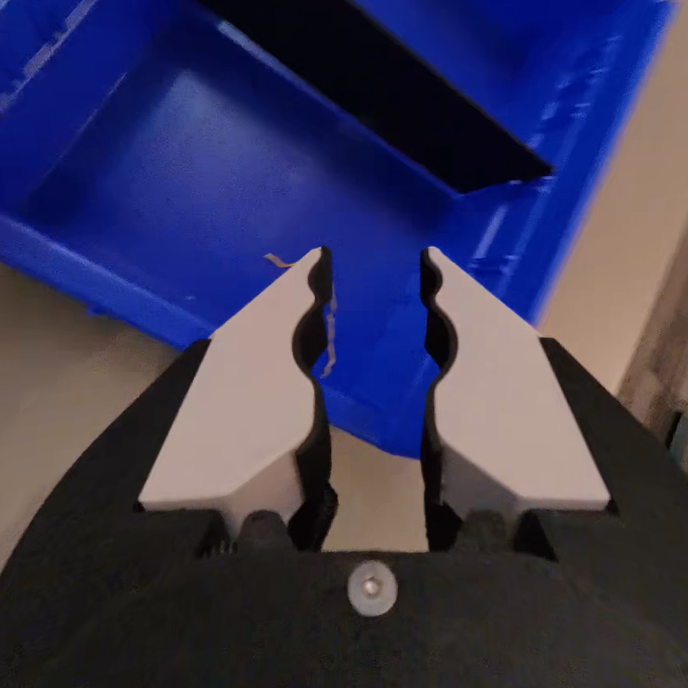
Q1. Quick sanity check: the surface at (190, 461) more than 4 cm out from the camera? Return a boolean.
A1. true

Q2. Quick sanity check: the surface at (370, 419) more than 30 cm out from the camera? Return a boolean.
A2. false

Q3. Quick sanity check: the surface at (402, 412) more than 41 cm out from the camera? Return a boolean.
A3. false

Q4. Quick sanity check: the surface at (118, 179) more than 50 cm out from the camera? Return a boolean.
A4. false

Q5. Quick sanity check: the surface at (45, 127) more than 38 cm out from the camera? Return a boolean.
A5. false

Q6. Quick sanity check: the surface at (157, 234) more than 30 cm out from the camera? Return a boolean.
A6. false

